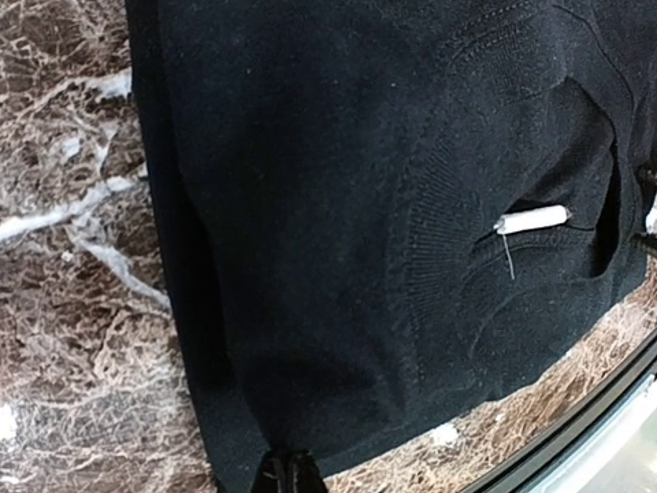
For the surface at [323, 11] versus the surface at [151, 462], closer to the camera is the surface at [323, 11].
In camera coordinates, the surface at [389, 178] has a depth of 119 millimetres.
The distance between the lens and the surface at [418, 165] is 122 millimetres.
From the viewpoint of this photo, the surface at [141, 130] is 108 millimetres away.
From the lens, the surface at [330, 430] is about 124 millimetres away.
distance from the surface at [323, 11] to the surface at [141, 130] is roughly 54 millimetres
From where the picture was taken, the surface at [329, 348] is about 122 millimetres away.
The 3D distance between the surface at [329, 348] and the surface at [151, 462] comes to 71 millimetres.
